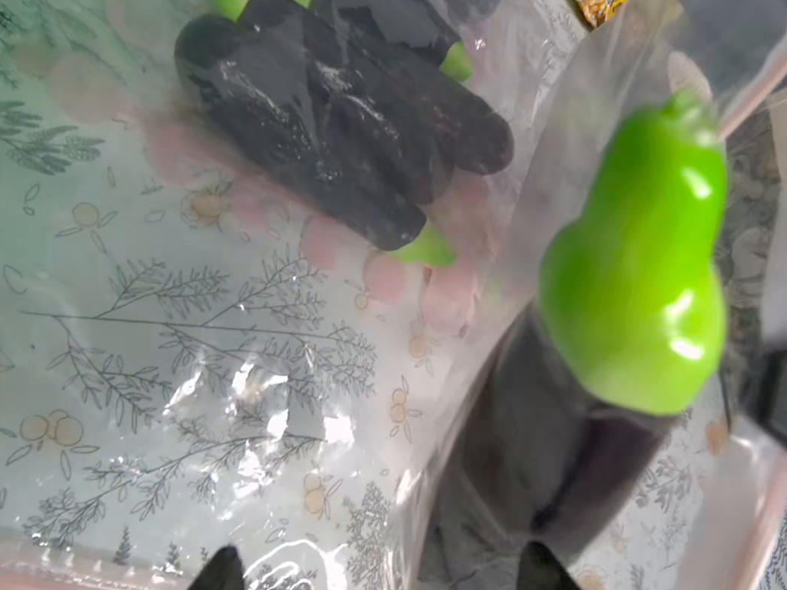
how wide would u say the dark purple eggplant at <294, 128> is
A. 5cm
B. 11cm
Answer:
A
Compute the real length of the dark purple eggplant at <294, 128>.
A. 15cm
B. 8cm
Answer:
A
